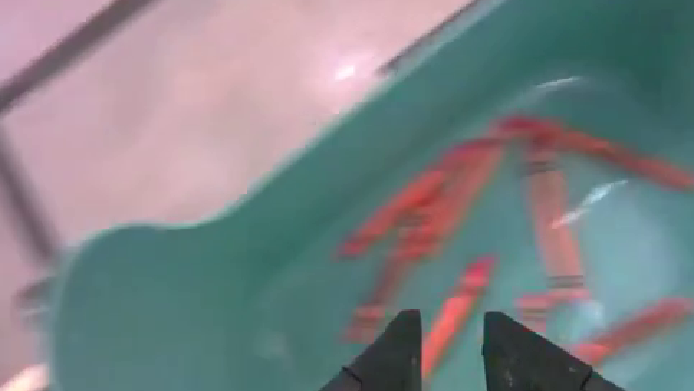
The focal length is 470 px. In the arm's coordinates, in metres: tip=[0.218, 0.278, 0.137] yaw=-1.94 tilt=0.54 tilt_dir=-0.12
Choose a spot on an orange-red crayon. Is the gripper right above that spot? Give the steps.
Orange-red crayon: pixel (457, 308)
Where the gripper would land: (471, 330)
Offset right in the picture ≈ -0.007 m
Offset up in the picture ≈ 0.011 m
Picture right, in the arm's axes = (cos(yaw), sin(yaw)) = (cos(-1.94), sin(-1.94)) = (-0.361, -0.933)
Picture up, in the arm's axes = (-sin(yaw), cos(yaw)) = (0.933, -0.361)
Move = offset right × picture right + offset up × picture up = -0.007 × (-0.361, -0.933) + 0.011 × (0.933, -0.361) = (0.013, 0.003) m
New position = tip + move = (0.218, 0.278) + (0.013, 0.003) = (0.231, 0.281) m
Distance to move = √(0.013² + 0.003²) = 0.013 m
Lined up (within 0.02 m)? 0.013 < 0.02, so yes
